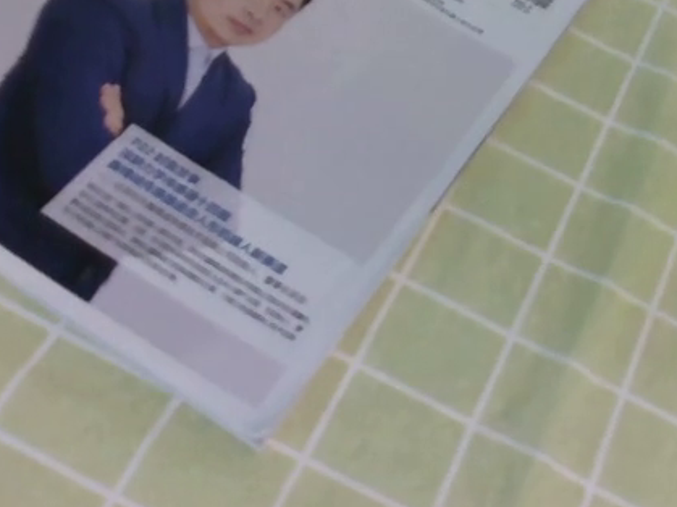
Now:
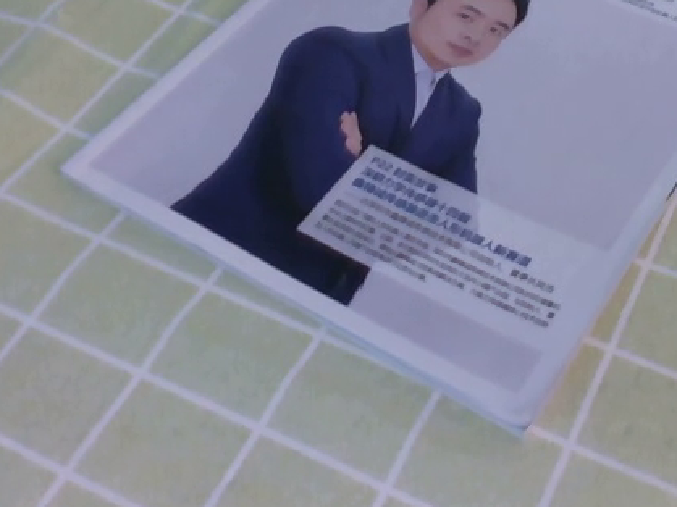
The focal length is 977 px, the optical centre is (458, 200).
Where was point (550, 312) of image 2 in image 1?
[299, 325]
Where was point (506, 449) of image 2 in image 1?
[239, 462]
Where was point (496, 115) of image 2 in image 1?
[272, 105]
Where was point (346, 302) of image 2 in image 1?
[88, 298]
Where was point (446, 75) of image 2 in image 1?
[223, 53]
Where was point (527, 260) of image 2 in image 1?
[283, 268]
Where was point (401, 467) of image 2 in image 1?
[130, 478]
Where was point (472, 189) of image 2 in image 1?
[236, 185]
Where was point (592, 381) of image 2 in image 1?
[333, 396]
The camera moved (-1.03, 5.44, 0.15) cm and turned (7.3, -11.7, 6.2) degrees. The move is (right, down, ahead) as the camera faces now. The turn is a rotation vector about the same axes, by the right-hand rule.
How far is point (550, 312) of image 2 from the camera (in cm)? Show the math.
Match in image 1: (299, 325)
Lens distortion: small
Without the rotation = (299, 325) rotated by (-7.3, 11.7, -6.2) degrees = (520, 458)
Disparity in y = 458 − 312 = 146 px
Pixels from centre = 458 − 200 = 258 px
Depth = (focal length × move down − pixels from centre × move ahead) / disparity = (977 × 5.44 − 258 × 0.15) / 146 = (5314.88 − 38.7) / 146 = 5276.18 / 146 = 36.1 cm
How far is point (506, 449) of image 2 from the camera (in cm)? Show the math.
Match in image 1: (239, 462)
Lens distortion: small
Without the rotation = (239, 462) rotated by (-7.3, 11.7, -6.2) degrees = (474, 606)
Disparity in y = 606 − 449 = 157 px
Pixels from centre = 606 − 200 = 406 px
Depth = (focal length × move down − pixels from centre × move ahead) / disparity = (977 × 5.44 − 406 × 0.15) / 157 = (5314.88 − 60.9) / 157 = 5253.98 / 157 = 33.5 cm
